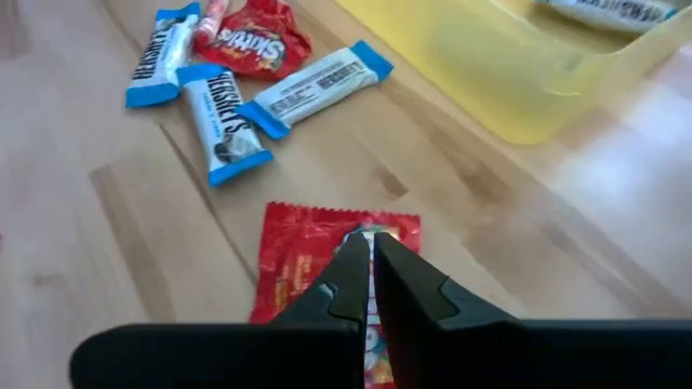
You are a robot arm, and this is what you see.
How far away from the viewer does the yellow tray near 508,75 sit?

I'd say 164 mm.

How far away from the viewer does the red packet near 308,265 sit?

I'd say 153 mm.

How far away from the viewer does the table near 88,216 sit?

I'd say 174 mm.

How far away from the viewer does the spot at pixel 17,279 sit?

I'd say 157 mm.

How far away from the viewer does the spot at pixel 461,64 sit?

I'd say 189 mm.

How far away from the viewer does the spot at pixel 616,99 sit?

I'd say 211 mm.

